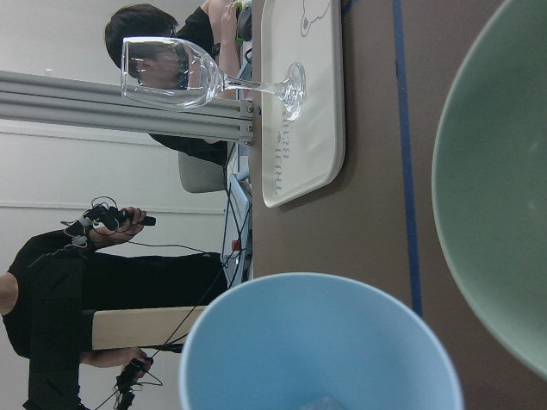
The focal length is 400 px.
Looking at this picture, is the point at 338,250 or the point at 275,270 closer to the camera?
the point at 338,250

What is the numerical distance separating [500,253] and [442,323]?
9.3 centimetres

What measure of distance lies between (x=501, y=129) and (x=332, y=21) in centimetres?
24.6

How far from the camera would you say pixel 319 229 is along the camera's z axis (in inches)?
16.17

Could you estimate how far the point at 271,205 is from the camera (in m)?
0.52

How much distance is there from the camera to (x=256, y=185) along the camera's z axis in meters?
0.63

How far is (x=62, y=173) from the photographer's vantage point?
229.4 centimetres

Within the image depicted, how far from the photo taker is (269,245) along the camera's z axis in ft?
1.86

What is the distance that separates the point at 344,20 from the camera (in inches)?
14.76

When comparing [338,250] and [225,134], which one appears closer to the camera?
[338,250]

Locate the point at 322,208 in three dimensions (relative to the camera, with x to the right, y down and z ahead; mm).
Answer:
(50, 4, 406)

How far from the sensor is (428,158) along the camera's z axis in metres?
0.26

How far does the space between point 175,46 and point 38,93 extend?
0.876 ft

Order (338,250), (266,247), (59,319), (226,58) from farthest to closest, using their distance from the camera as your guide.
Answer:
(226,58)
(59,319)
(266,247)
(338,250)

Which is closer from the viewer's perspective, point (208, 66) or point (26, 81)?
point (208, 66)

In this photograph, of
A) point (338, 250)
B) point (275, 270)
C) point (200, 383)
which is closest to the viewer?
point (200, 383)

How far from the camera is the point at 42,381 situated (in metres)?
1.03

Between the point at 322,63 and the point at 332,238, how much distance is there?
0.595 ft

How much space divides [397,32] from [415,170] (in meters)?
0.11

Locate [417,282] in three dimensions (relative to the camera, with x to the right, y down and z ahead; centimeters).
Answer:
(9.5, 5.1, 26.6)

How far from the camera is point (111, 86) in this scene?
589 mm

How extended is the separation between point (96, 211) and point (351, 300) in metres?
1.15

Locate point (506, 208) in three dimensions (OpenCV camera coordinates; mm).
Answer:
(101, 1, 173)
